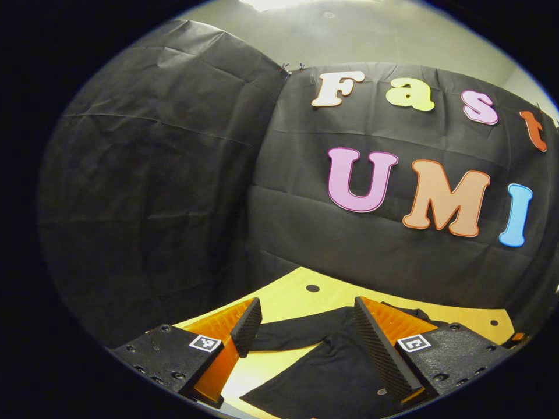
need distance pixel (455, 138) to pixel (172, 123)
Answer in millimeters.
1158 millimeters.
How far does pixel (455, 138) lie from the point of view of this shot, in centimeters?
45.0 centimeters.
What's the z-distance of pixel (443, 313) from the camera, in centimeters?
37.1 centimeters.
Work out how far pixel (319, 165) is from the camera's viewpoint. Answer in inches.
33.5 inches.
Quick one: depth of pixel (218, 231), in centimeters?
89.2 centimeters.
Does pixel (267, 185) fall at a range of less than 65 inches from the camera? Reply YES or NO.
YES.
